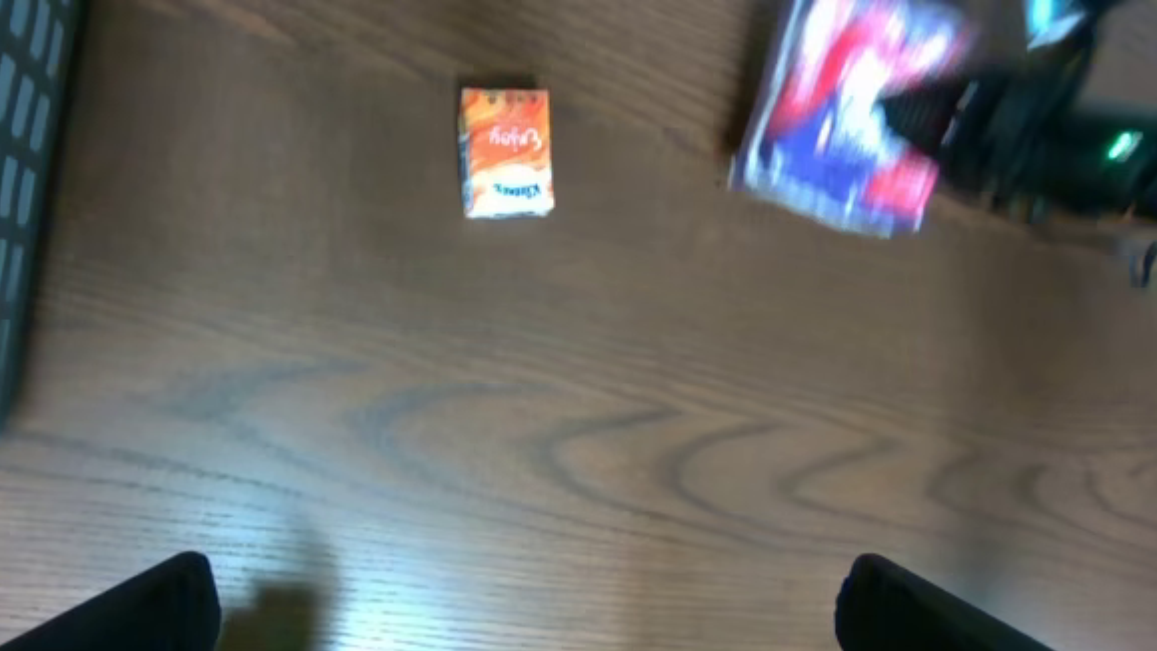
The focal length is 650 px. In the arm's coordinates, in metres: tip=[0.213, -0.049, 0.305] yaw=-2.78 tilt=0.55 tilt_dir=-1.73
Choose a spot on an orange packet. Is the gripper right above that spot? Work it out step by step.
Orange packet: pixel (506, 158)
Spot straight below the gripper: (373, 419)
Offset right in the picture ≈ 0.073 m
Offset up in the picture ≈ 0.157 m
Picture right, in the arm's axes = (cos(yaw), sin(yaw)) = (cos(-2.78), sin(-2.78)) = (-0.935, -0.354)
Picture up, in the arm's axes = (-sin(yaw), cos(yaw)) = (0.354, -0.935)
Move = offset right × picture right + offset up × picture up = 0.073 × (-0.935, -0.354) + 0.157 × (0.354, -0.935) = (-0.013, -0.173) m
New position = tip + move = (0.213, -0.049) + (-0.013, -0.173) = (0.200, -0.222) m
Length of the move = √((-0.013)² + (-0.173)²) = 0.173 m
Lined up (within 0.02 m)? 0.173 ≥ 0.02, so no
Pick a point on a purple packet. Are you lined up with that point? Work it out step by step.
Purple packet: pixel (826, 160)
Spot straight below the gripper: (373, 419)
Offset right in the picture ≈ 0.295 m
Offset up in the picture ≈ 0.175 m
Picture right, in the arm's axes = (cos(yaw), sin(yaw)) = (cos(-2.78), sin(-2.78)) = (-0.935, -0.354)
Picture up, in the arm's axes = (-sin(yaw), cos(yaw)) = (0.354, -0.935)
Move = offset right × picture right + offset up × picture up = 0.295 × (-0.935, -0.354) + 0.175 × (0.354, -0.935) = (-0.214, -0.268) m
New position = tip + move = (0.213, -0.049) + (-0.214, -0.268) = (-0.001, -0.317) m
Length of the move = √((-0.214)² + (-0.268)²) = 0.343 m
Lined up (within 0.02 m)? 0.343 ≥ 0.02, so no
